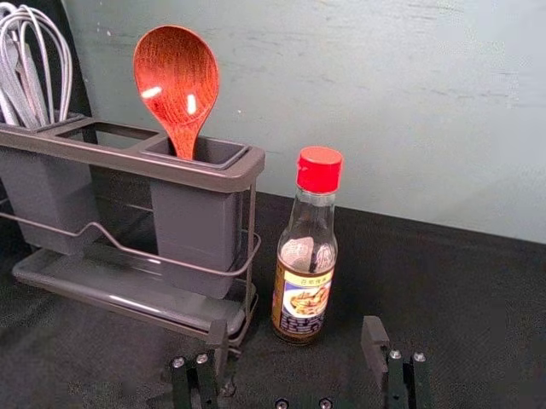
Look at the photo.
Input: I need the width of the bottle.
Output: about 1.7 in
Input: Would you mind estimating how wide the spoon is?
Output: about 2.3 in
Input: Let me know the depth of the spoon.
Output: about 9.7 in
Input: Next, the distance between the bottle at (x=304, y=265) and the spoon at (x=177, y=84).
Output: about 6.3 in
